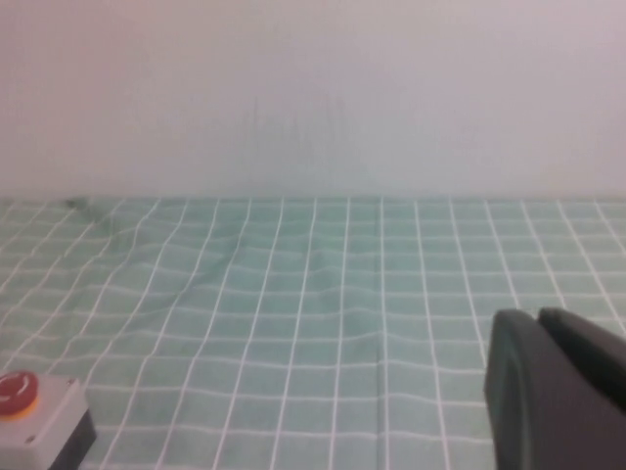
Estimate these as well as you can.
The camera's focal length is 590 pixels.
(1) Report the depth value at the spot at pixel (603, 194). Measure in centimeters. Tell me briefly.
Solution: In this image, the depth of the spot at pixel (603, 194) is roughly 83.1 cm.
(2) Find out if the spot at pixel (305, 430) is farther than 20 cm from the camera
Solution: Yes.
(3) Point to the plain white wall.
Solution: (313, 97)
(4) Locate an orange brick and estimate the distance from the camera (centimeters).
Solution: This image doesn't seem to have an orange brick in it.
